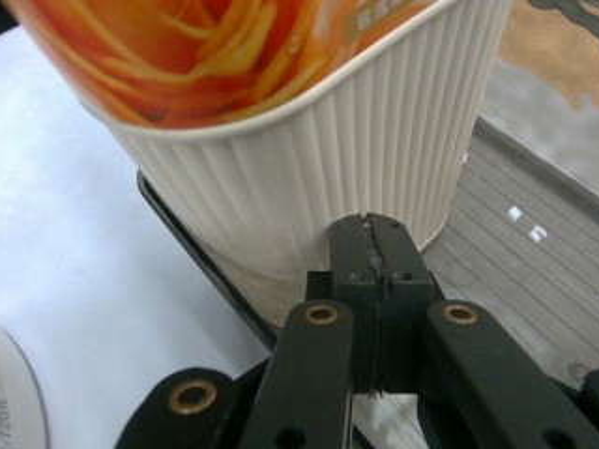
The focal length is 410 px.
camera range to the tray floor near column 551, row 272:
6.4 inches
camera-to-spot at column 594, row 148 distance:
6.4 inches
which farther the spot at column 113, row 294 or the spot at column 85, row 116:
the spot at column 85, row 116
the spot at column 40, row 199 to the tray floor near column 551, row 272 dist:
9.6 inches
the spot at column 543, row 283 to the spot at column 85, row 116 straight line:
9.8 inches
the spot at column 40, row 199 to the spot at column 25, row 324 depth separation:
1.2 inches
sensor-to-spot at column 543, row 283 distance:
6.3 inches
